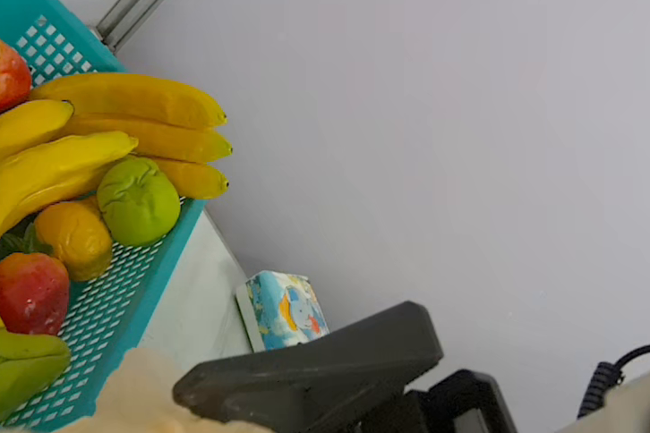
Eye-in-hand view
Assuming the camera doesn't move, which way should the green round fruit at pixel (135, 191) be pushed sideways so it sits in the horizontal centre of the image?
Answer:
right
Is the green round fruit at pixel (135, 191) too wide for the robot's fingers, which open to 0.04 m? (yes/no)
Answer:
yes
